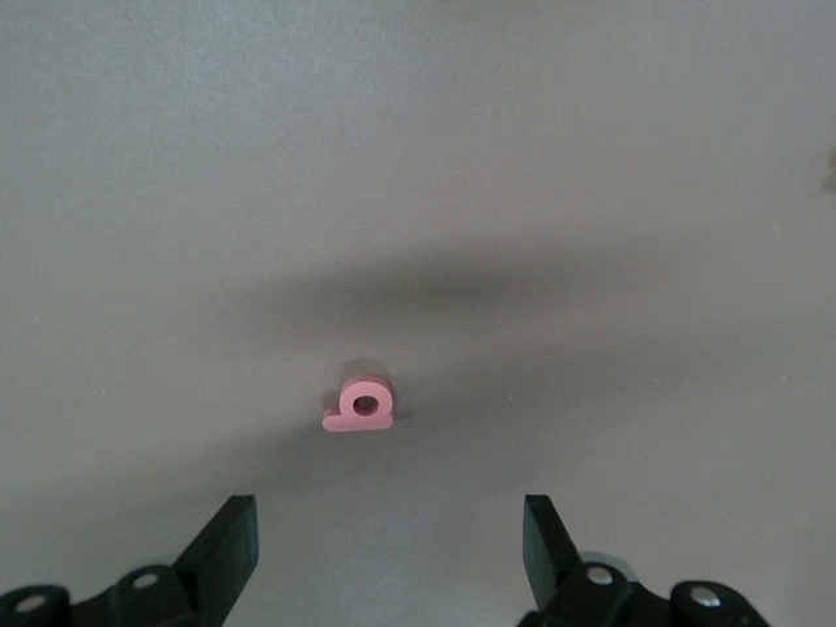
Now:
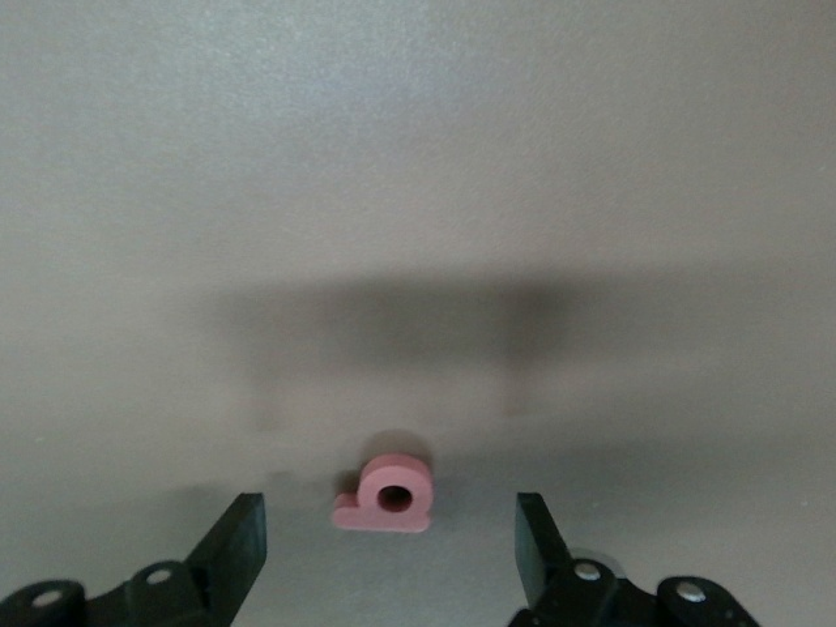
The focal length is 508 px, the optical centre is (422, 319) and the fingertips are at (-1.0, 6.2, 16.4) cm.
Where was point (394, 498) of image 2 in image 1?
[365, 405]
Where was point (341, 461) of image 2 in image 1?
[325, 385]
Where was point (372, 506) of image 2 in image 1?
[350, 412]
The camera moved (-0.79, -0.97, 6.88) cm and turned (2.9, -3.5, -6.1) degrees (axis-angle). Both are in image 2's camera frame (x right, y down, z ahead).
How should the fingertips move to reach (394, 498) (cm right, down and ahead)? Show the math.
Match in image 1: (365, 405)
Lens distortion: small
Corrected for the turn = (365, 405) rotated by (-2.9, 3.5, 6.1) degrees = (386, 426)
Shift in y = 426 − 498 = -72 px
Pixels from centre = 426 − 319 = 107 px
Depth = (focal length × move down − pixels from centre × move ahead) ÷ shift = (508 × (-0.97) − 107 × 6.88) ÷ (-72) = (-492.76 − 736.16) ÷ (-72) = -1228.92 ÷ (-72) = 17.1 cm
Right of the camera = (x − centre x) × depth ÷ focal length = (394 − 422) × 17.1 ÷ 508 = -0.9 cm
Down from the camera = (y − centre y) × depth ÷ focal length = (498 − 319) × 17.1 ÷ 508 = 6.0 cm
From the fingertips = (right, down, depth) − fingertips = (-0.9, 6.0, 17.1) − (-1.0, 6.2, 16.4) = (0.1, -0.2, 0.7) cm
Is that point where the fingertips would close? maybe
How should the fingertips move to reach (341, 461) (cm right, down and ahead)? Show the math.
Match in image 1: (325, 385)
Lens distortion: small
Corrected for the turn = (325, 385) rotated by (-2.9, 3.5, 6.1) degrees = (348, 401)
Shift in y = 401 − 461 = -60 px
Pixels from centre = 401 − 319 = 82 px
Depth = (focal length × move down − pixels from centre × move ahead) ÷ shift = (508 × (-0.97) − 82 × 6.88) ÷ (-60) = (-492.76 − 564.16) ÷ (-60) = -1056.92 ÷ (-60) = 17.6 cm
Right of the camera = (x − centre x) × depth ÷ focal length = (341 − 422) × 17.6 ÷ 508 = -2.8 cm
Down from the camera = (y − centre y) × depth ÷ focal length = (461 − 319) × 17.6 ÷ 508 = 4.9 cm
From the fingertips = (right, down, depth) − fingertips = (-2.8, 4.9, 17.6) − (-1.0, 6.2, 16.4) = (-1.8, -1.3, 1.2) cm
Is that point where the fingertips would close? maybe
